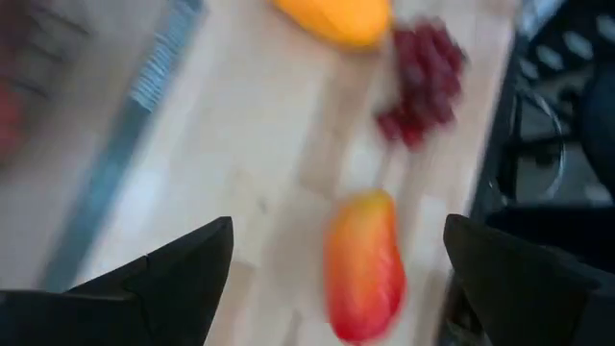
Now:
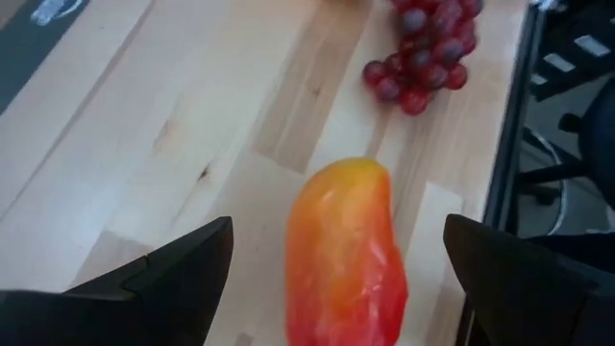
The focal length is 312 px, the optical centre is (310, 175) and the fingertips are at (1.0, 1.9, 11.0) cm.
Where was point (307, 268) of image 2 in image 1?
[339, 272]
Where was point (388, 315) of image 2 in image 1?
[393, 299]
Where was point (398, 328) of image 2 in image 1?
[400, 306]
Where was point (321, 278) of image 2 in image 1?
[349, 279]
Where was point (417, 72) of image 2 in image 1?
[416, 115]
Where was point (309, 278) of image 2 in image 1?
[341, 279]
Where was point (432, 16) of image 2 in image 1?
[428, 72]
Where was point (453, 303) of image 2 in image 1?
[441, 281]
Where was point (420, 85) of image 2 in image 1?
[418, 123]
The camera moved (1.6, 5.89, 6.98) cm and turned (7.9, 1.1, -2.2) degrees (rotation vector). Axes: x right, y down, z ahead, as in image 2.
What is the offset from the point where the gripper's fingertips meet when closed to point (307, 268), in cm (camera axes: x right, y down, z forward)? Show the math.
Same point in image 1: (339, 272)
Lens distortion: small
With the camera's turn undone = (339, 272) rotated by (-7.9, -1.1, 2.2) degrees = (330, 322)
Disparity in y = 322 - 268 = 54 px
Pixels from centre = 322 - 175 = 147 px
Depth = (focal length · move down - pixels from centre · move ahead) / disparity = (312 · 5.89 - 147 · 6.98) / 54 = (1837.68 - 1026.06) / 54 = 811.62 / 54 = 15.0 cm
Right of the camera = (x - centre x) · depth / focal length = (307 - 310) · 15.0 / 312 = -0.1 cm
Down from the camera = (y - centre y) · depth / focal length = (268 - 175) · 15.0 / 312 = 4.5 cm
From the fingertips = (right, down, depth) - fingertips = (-0.1, 4.5, 15.0) - (1.0, 1.9, 11.0) = (-1.1, 2.6, 4.0) cm
If I closed now, would that point be between the fingertips? no
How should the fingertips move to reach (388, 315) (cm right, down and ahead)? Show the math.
Same point in image 1: (393, 299)
Lens distortion: small
With the camera's turn undone = (393, 299) rotated by (-7.9, -1.1, 2.2) degrees = (386, 355)
Disparity in y = 355 - 315 = 40 px
Pixels from centre = 355 - 175 = 180 px
Depth = (focal length · move down - pixels from centre · move ahead) / disparity = (312 · 5.89 - 180 · 6.98) / 40 = (1837.68 - 1256.4) / 40 = 581.28 / 40 = 14.5 cm
Right of the camera = (x - centre x) · depth / focal length = (388 - 310) · 14.5 / 312 = 3.6 cm
Down from the camera = (y - centre y) · depth / focal length = (315 - 175) · 14.5 / 312 = 6.5 cm
From the fingertips = (right, down, depth) - fingertips = (3.6, 6.5, 14.5) - (1.0, 1.9, 11.0) = (2.6, 4.6, 3.5) cm
If I closed now, would that point be between the fingertips? no
